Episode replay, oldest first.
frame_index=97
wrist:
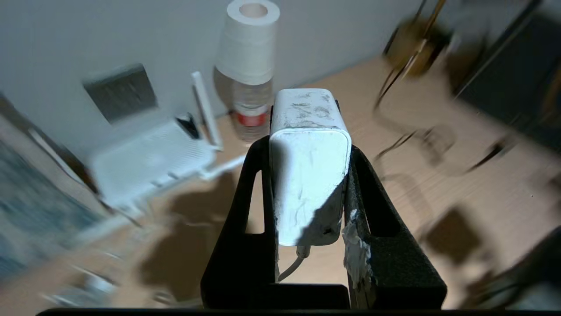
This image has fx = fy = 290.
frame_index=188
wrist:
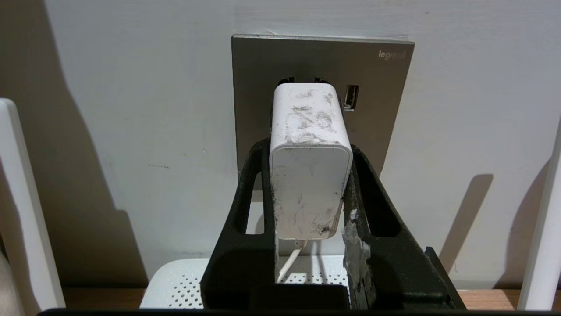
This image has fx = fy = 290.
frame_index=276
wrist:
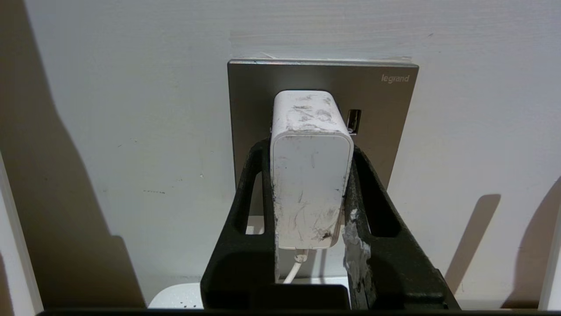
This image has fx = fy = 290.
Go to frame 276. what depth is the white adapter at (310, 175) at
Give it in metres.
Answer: 0.108
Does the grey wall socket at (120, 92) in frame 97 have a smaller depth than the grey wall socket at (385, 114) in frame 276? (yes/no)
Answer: No.
